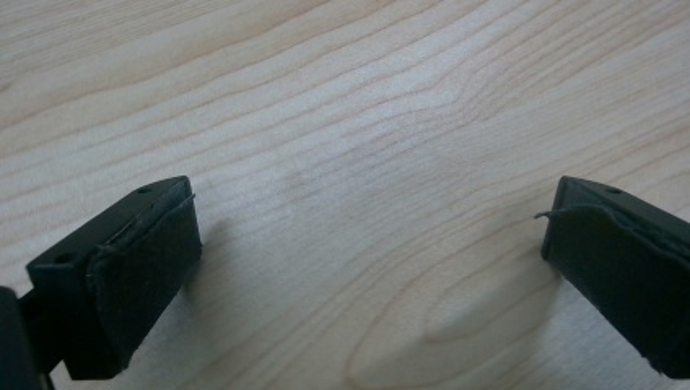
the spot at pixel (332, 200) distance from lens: 4 inches
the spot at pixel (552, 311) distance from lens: 4 inches
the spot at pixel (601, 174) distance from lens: 4 inches
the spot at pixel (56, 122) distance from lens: 4 inches
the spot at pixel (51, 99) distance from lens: 4 inches
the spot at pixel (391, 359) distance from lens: 3 inches
